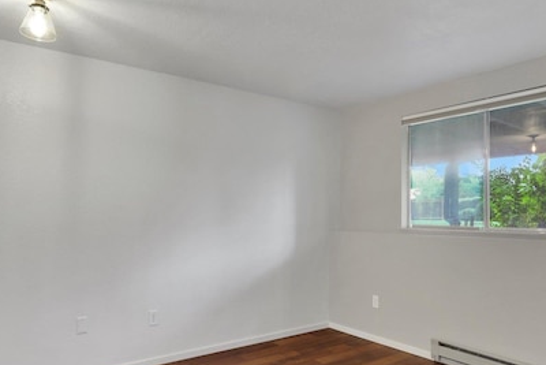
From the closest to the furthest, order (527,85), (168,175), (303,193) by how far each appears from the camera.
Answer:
(527,85), (168,175), (303,193)

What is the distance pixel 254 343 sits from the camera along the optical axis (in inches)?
152

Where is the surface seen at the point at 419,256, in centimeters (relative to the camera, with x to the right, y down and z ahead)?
(133, 67, 358)

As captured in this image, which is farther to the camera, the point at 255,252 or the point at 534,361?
the point at 255,252

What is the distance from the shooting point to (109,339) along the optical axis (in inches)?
124

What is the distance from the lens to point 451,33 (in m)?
2.59

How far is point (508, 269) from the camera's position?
2.94 metres

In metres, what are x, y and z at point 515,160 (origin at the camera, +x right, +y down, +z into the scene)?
(1.89, -0.17, 3.10)

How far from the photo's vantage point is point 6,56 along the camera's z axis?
115 inches

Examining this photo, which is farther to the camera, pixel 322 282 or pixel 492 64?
pixel 322 282

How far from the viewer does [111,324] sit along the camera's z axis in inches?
124

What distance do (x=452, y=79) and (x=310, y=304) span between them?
2591 millimetres

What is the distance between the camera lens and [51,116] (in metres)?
3.06

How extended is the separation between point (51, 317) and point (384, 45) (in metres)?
2.99

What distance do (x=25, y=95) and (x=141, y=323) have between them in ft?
6.12

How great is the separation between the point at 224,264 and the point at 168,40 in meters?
1.93

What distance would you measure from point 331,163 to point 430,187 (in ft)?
3.86

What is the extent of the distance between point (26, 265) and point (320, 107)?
3047 mm

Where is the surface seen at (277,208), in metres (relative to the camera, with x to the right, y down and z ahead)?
(0.06, 0.27, 4.14)

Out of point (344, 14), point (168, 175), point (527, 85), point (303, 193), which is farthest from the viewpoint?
point (303, 193)

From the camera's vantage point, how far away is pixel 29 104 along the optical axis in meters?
2.99

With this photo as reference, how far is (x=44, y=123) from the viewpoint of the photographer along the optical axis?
9.95 ft
